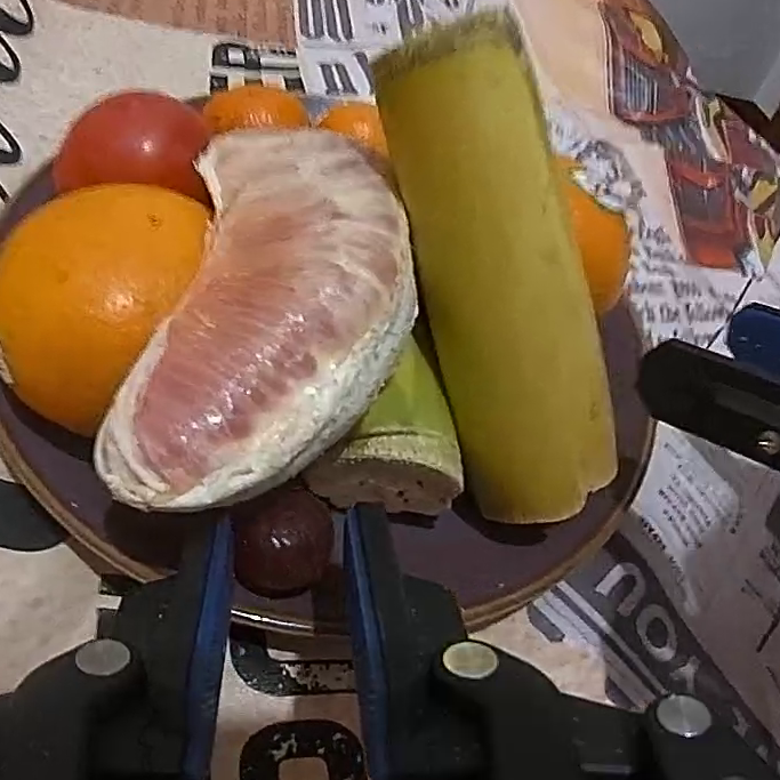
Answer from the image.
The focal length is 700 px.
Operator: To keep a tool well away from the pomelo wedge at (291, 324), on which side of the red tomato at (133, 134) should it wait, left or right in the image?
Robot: left
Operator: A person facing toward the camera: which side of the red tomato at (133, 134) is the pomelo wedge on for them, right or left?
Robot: left
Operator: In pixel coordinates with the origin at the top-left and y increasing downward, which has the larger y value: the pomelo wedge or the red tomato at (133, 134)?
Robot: the pomelo wedge
